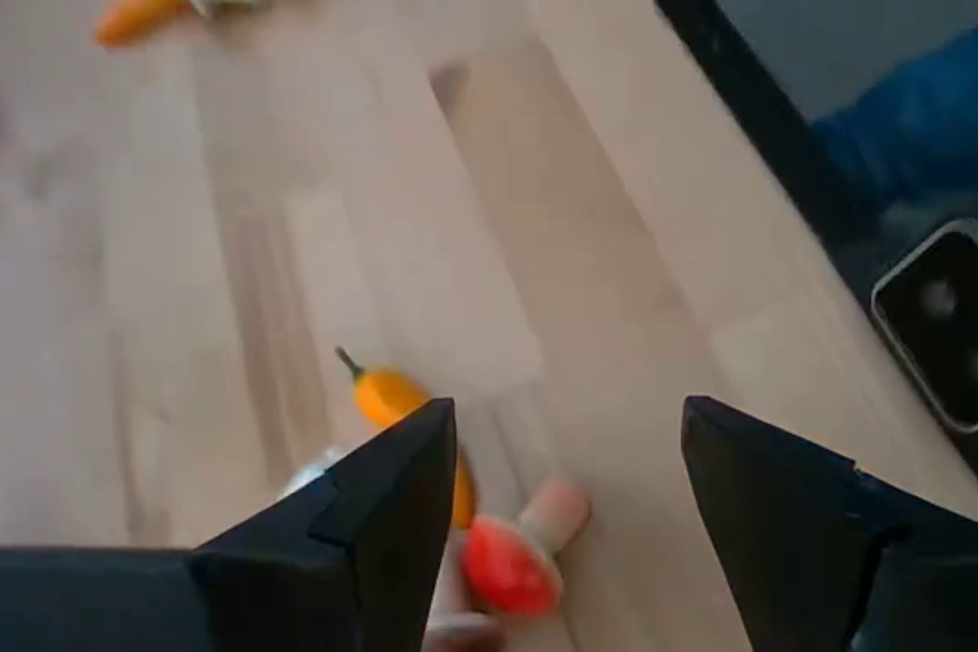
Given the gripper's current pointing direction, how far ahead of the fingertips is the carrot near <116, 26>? 0.194 meters
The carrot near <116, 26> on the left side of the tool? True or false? true
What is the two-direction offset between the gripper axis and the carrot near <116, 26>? 0.188 meters to the left; 0.095 meters up
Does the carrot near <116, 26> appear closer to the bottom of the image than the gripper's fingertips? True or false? false
